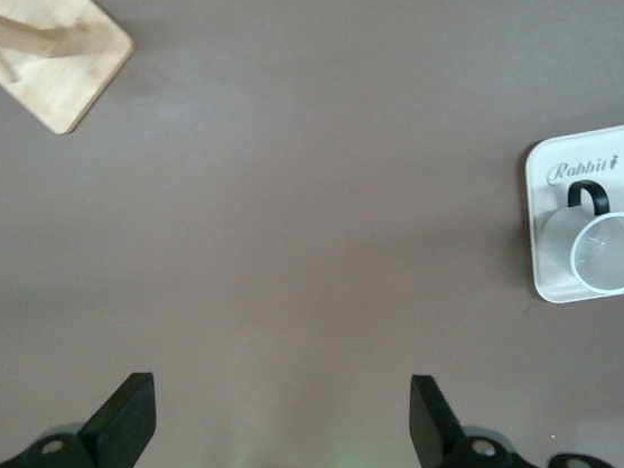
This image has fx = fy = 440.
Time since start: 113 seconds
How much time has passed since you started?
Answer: 113 seconds have passed since I started.
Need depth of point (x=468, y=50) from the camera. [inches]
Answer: 20.7 inches
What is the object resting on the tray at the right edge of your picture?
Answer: It is a white mug with a black handle.
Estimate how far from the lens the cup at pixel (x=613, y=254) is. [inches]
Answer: 21.4 inches
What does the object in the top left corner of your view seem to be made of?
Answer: It seems to be made of light-coloured wood.
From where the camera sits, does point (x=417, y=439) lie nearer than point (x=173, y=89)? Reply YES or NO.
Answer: YES
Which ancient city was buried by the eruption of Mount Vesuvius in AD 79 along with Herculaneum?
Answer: Pompeii
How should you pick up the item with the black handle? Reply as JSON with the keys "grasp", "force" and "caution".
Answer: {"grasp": "close the jaws on the handle", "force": "gentle but firm", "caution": "lift straight up and keep it level so it does not tip or knock against the tray"}
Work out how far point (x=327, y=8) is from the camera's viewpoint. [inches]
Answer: 20.5 inches
